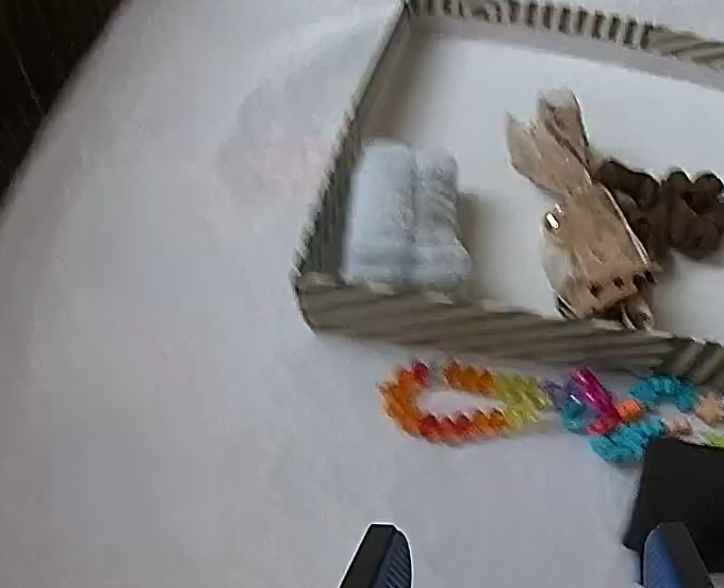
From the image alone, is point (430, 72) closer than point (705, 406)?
No

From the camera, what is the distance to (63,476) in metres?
0.244

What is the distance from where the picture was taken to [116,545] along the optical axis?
22.7 cm

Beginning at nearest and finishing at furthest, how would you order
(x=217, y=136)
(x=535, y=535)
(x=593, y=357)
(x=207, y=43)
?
(x=535, y=535) < (x=593, y=357) < (x=217, y=136) < (x=207, y=43)

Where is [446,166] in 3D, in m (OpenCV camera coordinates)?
(0.035, -0.056, 0.282)

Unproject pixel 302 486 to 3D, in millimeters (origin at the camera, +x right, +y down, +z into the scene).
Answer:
(-24, 70, 235)

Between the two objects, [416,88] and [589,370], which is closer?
[589,370]

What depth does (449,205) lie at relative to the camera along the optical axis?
10.69 inches

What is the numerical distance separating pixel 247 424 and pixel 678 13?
37.0cm

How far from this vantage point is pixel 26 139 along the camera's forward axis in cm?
49.4

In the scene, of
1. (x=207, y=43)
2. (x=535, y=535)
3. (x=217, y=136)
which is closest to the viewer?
(x=535, y=535)

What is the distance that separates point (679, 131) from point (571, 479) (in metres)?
0.221

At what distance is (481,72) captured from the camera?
1.202 ft

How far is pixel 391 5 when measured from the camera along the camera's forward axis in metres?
0.401

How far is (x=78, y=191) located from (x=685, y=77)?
0.362m

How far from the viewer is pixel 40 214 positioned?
0.326 meters

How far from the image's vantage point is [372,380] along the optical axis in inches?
10.16

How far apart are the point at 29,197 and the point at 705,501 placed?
0.359 metres

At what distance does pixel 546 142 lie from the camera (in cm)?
28.9

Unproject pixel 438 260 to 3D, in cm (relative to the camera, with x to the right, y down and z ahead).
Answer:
(2.8, -1.3, 24.5)

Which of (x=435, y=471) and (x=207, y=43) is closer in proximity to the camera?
(x=435, y=471)

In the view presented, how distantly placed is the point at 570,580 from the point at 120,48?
1.341 ft

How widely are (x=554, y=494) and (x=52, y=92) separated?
1.711 ft
